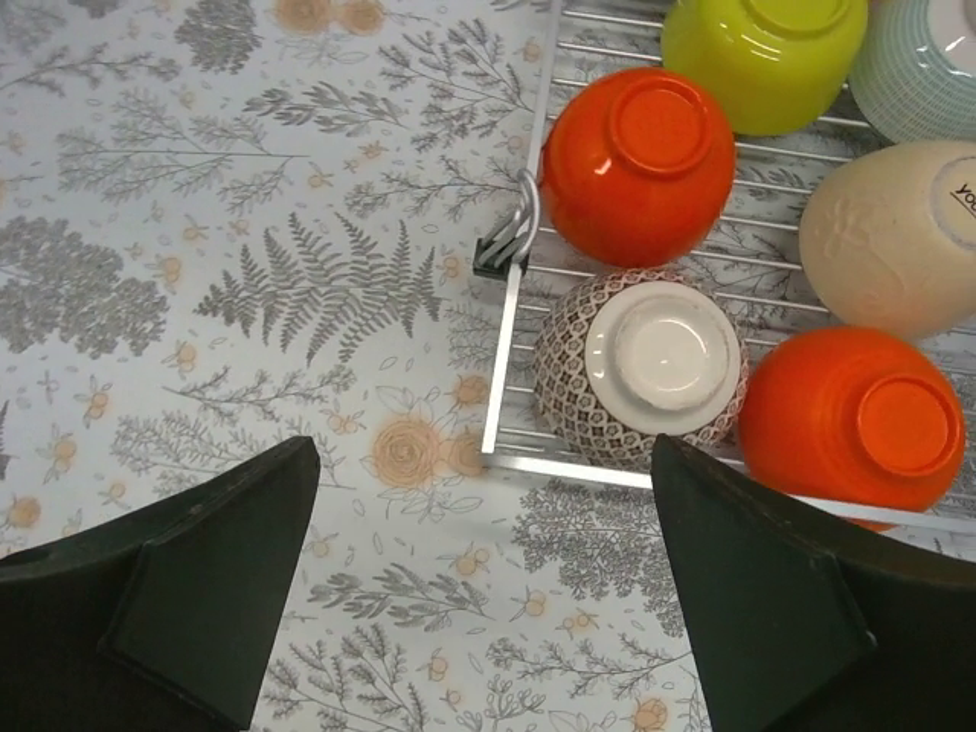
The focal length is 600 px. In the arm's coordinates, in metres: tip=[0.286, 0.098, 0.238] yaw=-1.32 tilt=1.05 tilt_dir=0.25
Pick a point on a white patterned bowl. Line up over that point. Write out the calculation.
White patterned bowl: at (912, 72)
Spot straight below the gripper: (491, 469)
Error right in the picture ≈ 0.238 m
Error up in the picture ≈ 0.217 m
Picture right, in the arm's axes = (cos(yaw), sin(yaw)) = (cos(-1.32), sin(-1.32)) = (0.248, -0.969)
Picture up, in the arm's axes = (-sin(yaw), cos(yaw)) = (0.969, 0.248)
Move = error right × picture right + error up × picture up = 0.238 × (0.248, -0.969) + 0.217 × (0.969, 0.248) = (0.269, -0.177) m
New position = tip + move = (0.286, 0.098) + (0.269, -0.177) = (0.555, -0.079) m
Distance to move = √(0.269² + (-0.177)²) = 0.322 m
Already lined up (within 0.02 m)? 0.322 ≥ 0.02, so no
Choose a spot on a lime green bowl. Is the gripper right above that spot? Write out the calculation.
Lime green bowl: at (773, 60)
Spot straight below the gripper: (491, 469)
Error right in the picture ≈ 0.151 m
Error up in the picture ≈ 0.210 m
Picture right, in the arm's axes = (cos(yaw), sin(yaw)) = (cos(-1.32), sin(-1.32)) = (0.248, -0.969)
Picture up, in the arm's axes = (-sin(yaw), cos(yaw)) = (0.969, 0.248)
Move = error right × picture right + error up × picture up = 0.151 × (0.248, -0.969) + 0.210 × (0.969, 0.248) = (0.241, -0.094) m
New position = tip + move = (0.286, 0.098) + (0.241, -0.094) = (0.527, 0.004) m
Distance to move = √(0.241² + (-0.094)²) = 0.259 m
Lined up (within 0.02 m)? 0.259 ≥ 0.02, so no
